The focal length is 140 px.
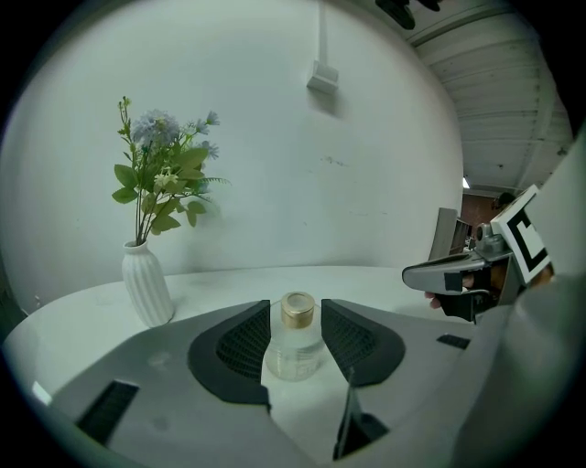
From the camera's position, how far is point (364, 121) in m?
0.357

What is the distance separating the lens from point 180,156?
13.2 cm

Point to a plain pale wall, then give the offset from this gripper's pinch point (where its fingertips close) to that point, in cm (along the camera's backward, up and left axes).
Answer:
(385,164), offset (-31.3, 30.9, -32.6)

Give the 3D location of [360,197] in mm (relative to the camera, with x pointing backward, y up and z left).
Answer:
(-414, 118, -211)

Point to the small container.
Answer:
(294, 347)

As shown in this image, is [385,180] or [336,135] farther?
[385,180]

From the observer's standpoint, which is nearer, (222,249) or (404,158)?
(222,249)

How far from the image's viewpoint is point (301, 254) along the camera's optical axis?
38.8cm

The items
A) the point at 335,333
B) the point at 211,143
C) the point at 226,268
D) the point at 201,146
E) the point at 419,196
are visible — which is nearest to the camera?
the point at 335,333

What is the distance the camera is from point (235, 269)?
33.6 centimetres

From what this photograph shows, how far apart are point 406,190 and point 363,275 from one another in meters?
0.451

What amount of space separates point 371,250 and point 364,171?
0.288 meters

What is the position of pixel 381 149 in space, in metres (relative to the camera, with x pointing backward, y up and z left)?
(-0.402, 0.306, -0.310)

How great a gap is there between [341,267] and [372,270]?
0.324 feet

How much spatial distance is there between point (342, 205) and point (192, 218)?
1.264 feet

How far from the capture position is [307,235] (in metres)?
0.381

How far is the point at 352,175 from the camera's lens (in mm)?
386

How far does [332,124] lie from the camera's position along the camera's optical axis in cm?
33.0

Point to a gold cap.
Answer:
(298, 309)

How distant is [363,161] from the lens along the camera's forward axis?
0.388 m
